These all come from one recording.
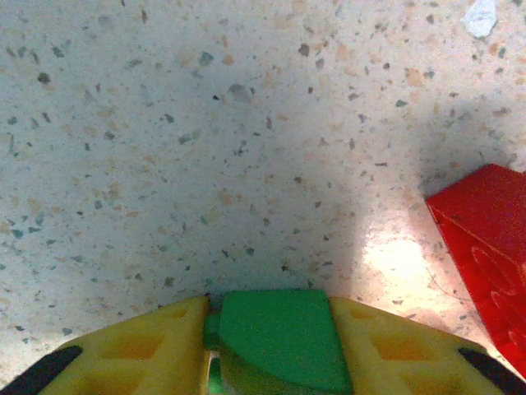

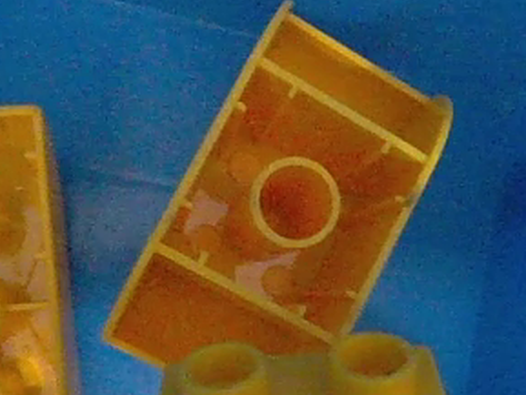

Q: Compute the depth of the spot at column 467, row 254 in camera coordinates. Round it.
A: Maybe 0.15 m.
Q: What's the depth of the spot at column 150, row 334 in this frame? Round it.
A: The depth is 0.13 m.
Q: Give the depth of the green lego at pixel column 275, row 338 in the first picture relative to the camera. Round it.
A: About 0.07 m from the camera.
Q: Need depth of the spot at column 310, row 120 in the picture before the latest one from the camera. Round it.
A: 0.08 m.
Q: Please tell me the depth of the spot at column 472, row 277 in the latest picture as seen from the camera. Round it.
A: 0.15 m or so.
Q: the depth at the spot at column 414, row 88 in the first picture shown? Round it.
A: Looks like 0.07 m.
